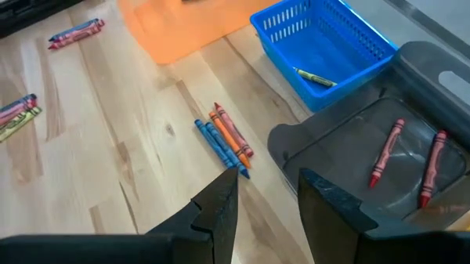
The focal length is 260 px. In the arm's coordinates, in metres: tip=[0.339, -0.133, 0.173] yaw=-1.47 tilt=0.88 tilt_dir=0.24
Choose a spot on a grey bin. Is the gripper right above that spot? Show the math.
Grey bin: at (439, 124)
Where the gripper would land: (287, 239)
Error right in the picture ≈ 0.177 m
Error up in the picture ≈ 0.116 m
Picture right, in the arm's axes = (cos(yaw), sin(yaw)) = (cos(-1.47), sin(-1.47)) = (0.101, -0.995)
Picture up, in the arm's axes = (-sin(yaw), cos(yaw)) = (0.995, 0.101)
Move = error right × picture right + error up × picture up = 0.177 × (0.101, -0.995) + 0.116 × (0.995, 0.101) = (0.133, -0.164) m
Target = tip + move = (0.339, -0.133) + (0.133, -0.164) = (0.472, -0.297) m
Distance to move = √(0.133² + (-0.164)²) = 0.211 m
Lined up (within 0.02 m)? 0.211 ≥ 0.02, so no
